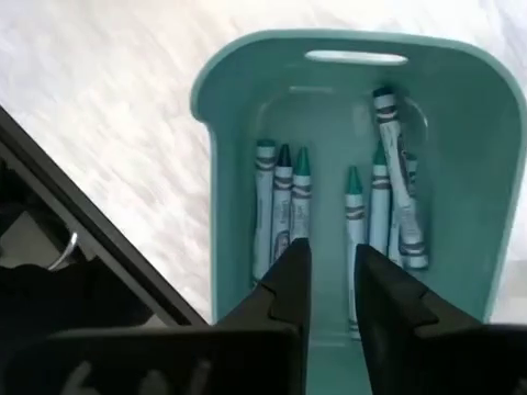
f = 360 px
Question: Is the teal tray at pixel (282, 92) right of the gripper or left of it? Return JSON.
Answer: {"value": "left"}

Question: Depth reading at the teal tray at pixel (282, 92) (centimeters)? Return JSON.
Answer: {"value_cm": 15.8}

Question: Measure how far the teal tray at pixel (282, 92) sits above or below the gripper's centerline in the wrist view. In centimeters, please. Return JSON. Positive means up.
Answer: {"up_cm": 4.5}

